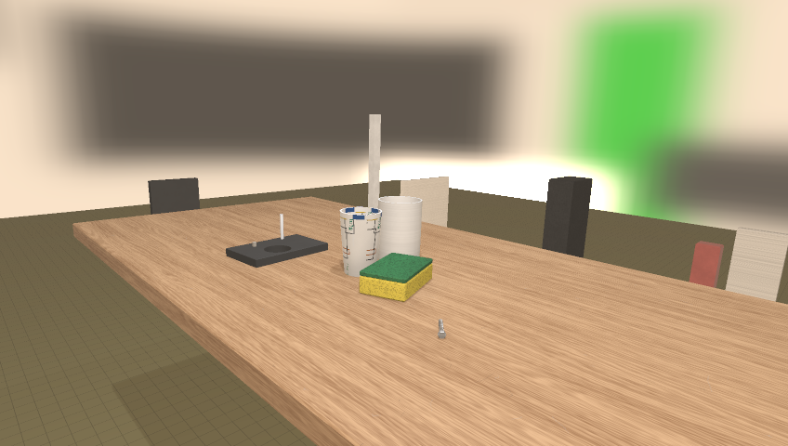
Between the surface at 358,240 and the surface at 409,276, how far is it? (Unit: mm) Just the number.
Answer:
106
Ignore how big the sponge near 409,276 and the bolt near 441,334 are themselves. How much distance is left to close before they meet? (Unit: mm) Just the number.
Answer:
70
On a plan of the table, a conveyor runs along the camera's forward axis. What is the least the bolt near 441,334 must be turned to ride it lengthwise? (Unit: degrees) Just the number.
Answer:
3
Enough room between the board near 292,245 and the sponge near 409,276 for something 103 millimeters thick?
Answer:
Yep
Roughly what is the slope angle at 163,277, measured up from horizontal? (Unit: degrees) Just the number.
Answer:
0
